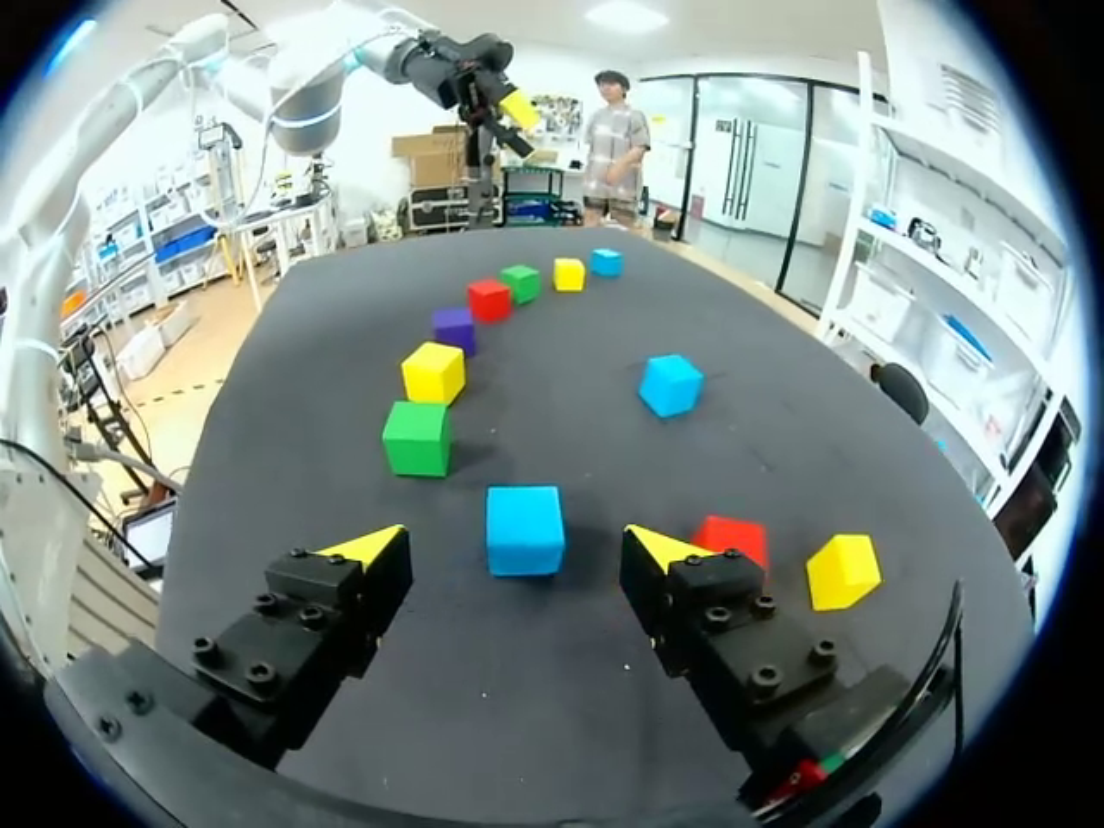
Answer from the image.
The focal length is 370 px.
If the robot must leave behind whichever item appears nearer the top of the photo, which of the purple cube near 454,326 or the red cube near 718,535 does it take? The red cube.
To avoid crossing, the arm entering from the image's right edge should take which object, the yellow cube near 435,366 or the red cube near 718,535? The red cube.
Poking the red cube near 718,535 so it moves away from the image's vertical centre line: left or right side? Left.
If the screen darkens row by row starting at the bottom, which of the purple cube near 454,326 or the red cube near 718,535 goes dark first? The red cube.
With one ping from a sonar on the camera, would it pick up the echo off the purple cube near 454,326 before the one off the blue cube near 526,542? No.
